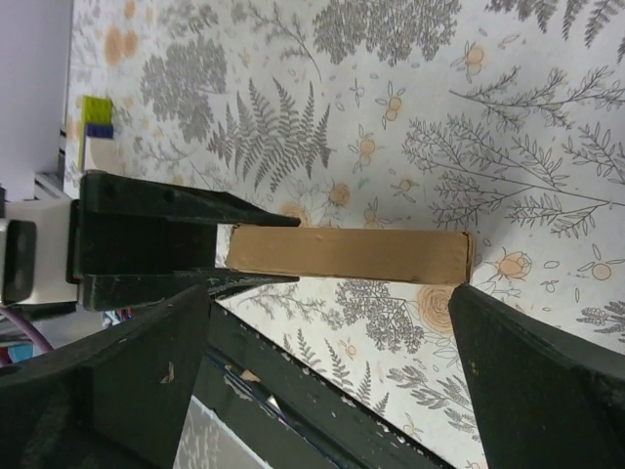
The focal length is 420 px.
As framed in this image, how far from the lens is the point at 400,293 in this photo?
12.16 inches

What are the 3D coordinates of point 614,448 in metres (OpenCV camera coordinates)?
(0.045, 0.032, 0.060)

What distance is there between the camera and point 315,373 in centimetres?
37.0

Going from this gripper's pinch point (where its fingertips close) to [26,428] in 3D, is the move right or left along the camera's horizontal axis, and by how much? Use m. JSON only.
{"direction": "left", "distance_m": 0.048}

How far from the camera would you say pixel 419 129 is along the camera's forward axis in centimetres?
28.9

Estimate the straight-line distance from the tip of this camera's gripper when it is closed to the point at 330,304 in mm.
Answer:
207

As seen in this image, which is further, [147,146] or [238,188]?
[147,146]

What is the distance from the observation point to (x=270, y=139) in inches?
14.95

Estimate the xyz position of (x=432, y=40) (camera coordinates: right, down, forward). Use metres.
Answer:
(0.080, -0.129, 0.278)

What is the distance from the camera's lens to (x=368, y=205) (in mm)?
320

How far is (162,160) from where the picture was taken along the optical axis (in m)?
0.49

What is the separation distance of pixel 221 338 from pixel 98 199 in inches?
9.81

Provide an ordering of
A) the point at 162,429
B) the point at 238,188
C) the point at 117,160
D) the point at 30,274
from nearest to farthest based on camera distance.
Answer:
the point at 162,429 → the point at 30,274 → the point at 238,188 → the point at 117,160

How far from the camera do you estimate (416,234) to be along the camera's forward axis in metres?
0.21

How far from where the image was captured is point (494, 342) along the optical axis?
10.5 cm

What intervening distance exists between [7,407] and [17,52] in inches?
29.87

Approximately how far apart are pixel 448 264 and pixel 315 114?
0.19m

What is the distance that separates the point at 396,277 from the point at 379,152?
0.13m

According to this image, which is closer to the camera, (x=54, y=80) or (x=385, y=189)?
(x=385, y=189)

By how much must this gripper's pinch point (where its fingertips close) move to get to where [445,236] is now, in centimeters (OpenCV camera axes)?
(6.0, -1.9, 5.6)

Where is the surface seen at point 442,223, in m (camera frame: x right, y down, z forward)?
(0.089, -0.008, 0.284)

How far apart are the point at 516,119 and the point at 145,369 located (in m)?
0.24

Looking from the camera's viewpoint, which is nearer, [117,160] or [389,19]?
[389,19]

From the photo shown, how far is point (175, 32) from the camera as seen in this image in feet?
1.49

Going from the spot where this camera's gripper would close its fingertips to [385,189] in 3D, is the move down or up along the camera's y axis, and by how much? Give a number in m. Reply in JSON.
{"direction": "up", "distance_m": 0.053}

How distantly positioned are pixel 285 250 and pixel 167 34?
0.35 meters

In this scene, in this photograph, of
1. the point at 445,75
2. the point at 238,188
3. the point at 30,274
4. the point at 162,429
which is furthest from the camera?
the point at 238,188
